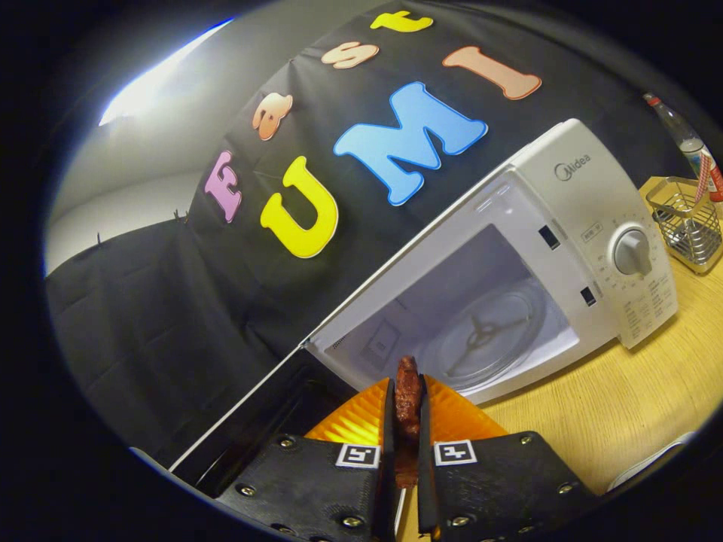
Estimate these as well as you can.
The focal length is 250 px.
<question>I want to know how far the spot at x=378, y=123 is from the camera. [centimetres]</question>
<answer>Somewhere near 55.8 centimetres.</answer>
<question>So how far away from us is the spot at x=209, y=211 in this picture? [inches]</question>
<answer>I'd say 39.4 inches.</answer>
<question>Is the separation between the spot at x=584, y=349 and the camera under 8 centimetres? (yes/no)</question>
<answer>No.</answer>
